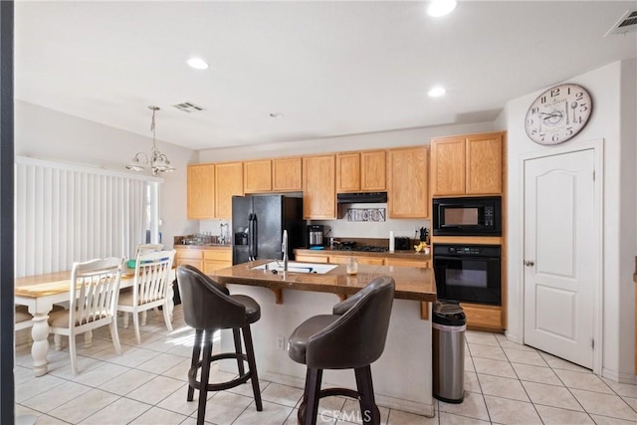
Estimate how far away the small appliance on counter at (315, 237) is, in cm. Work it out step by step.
Edges: (315, 224), (315, 247)
Real size ≈ 37.0 cm
Size in the image = 247 − 224 = 23 px
Focal length ≈ 310 px
Distance from the camera = focal length × real size / size in the image = 310 × 37.0 / 23 = 498.7 cm
